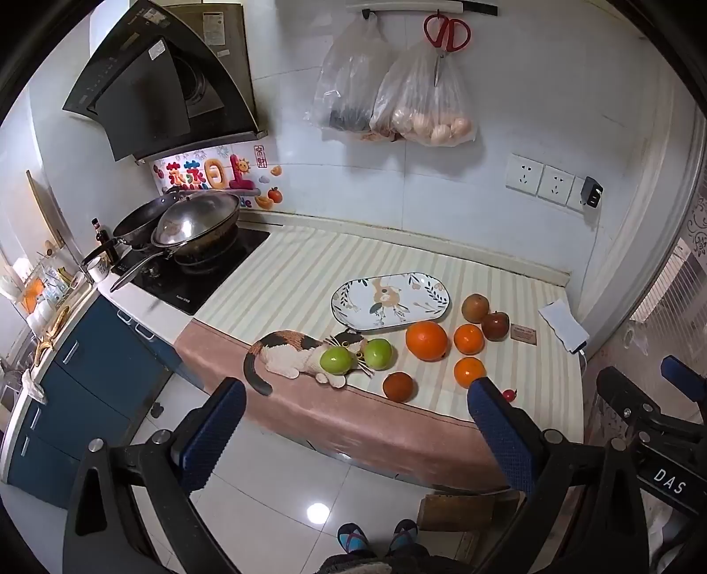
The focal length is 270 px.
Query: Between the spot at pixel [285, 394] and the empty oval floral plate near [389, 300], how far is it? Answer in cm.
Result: 32.7 centimeters
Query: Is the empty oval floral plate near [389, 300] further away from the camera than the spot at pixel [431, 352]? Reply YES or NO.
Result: YES
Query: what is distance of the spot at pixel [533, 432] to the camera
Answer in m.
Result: 0.070 meters
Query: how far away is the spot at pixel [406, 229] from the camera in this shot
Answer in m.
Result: 0.792 meters
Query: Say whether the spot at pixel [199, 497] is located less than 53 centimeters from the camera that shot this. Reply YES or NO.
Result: NO
